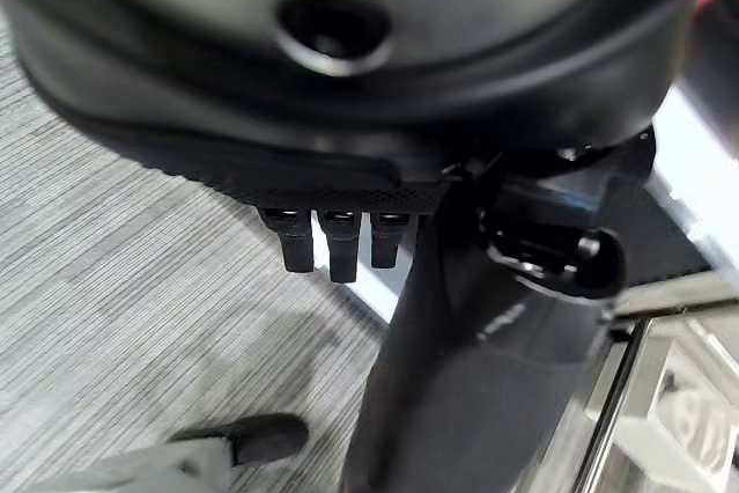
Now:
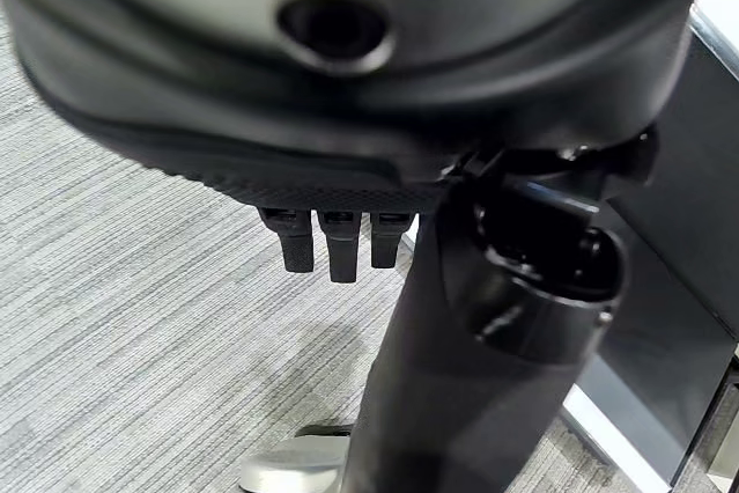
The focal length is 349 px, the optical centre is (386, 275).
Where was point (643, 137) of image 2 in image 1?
on the gripper
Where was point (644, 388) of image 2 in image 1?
hidden
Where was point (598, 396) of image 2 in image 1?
hidden
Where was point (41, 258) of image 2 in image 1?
out of view
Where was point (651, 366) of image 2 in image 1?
hidden
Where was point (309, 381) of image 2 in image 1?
[176, 385]
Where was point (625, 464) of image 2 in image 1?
hidden
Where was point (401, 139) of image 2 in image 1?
on the gripper
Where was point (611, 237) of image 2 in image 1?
on the gripper
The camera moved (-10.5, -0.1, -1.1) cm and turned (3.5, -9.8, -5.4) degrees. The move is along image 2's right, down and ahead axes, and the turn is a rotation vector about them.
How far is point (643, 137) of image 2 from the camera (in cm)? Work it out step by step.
Same point in image 1: it moves with the camera, so can't triangulate
Depth by eye ≈ 5.0 cm
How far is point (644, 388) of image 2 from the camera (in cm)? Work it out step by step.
Same point in image 1: hidden, so can't triangulate
Depth by eye ≈ 50.3 cm
